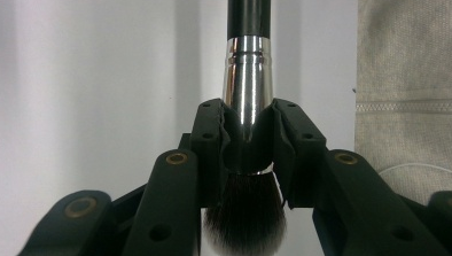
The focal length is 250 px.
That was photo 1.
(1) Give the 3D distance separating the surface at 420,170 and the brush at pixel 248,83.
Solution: 20.8 cm
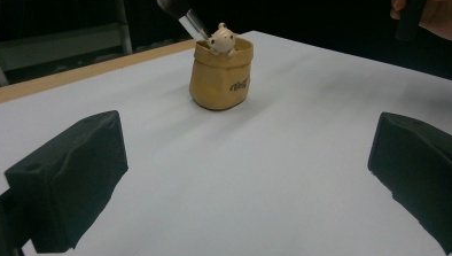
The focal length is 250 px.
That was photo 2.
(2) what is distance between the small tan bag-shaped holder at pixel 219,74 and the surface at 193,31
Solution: 6.1 cm
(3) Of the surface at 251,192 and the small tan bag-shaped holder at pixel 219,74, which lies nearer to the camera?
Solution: The surface at 251,192
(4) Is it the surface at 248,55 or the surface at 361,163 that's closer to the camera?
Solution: The surface at 361,163
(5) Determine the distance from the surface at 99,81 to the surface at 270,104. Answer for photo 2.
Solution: 26.9 cm
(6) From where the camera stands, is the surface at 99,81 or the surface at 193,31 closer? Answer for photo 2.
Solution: The surface at 193,31
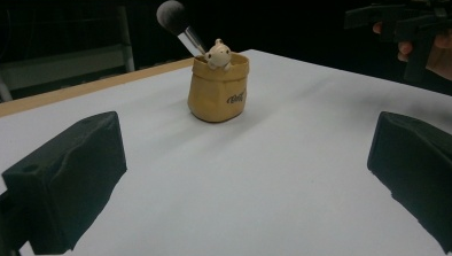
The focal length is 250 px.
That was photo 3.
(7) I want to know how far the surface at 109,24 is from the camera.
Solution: 187.5 cm
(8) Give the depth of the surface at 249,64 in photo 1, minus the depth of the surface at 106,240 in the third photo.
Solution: -9.6 cm
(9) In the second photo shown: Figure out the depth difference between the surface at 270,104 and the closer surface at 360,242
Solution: 17.1 cm
